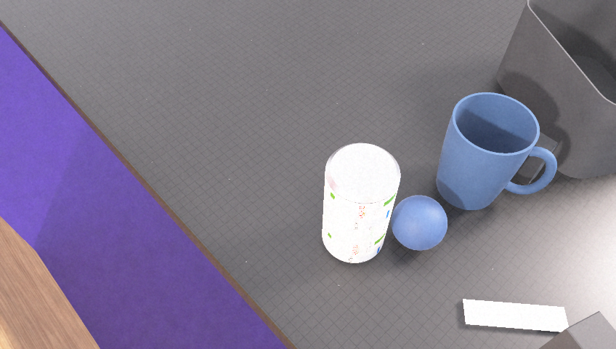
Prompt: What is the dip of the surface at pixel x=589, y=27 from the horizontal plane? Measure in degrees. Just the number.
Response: 90

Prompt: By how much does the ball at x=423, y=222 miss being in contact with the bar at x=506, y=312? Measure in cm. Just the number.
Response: 6

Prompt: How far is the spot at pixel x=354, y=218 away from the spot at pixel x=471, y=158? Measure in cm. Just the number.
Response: 14

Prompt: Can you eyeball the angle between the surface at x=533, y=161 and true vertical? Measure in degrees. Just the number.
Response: 0

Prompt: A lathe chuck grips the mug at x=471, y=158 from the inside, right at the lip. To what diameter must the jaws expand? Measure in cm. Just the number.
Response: 8

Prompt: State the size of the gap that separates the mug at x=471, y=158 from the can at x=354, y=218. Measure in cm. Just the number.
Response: 8

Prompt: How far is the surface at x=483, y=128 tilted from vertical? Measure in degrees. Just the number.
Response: 4

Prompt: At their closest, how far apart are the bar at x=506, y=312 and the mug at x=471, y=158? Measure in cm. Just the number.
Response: 11

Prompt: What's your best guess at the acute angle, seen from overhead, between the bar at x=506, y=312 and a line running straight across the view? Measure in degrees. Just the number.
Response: 5

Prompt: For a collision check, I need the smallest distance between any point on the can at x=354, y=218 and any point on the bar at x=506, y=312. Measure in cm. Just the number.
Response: 9

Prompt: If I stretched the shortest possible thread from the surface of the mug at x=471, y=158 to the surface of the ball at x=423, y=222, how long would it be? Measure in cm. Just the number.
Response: 3

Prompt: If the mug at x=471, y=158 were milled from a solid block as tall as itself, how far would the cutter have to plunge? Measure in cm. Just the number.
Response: 10

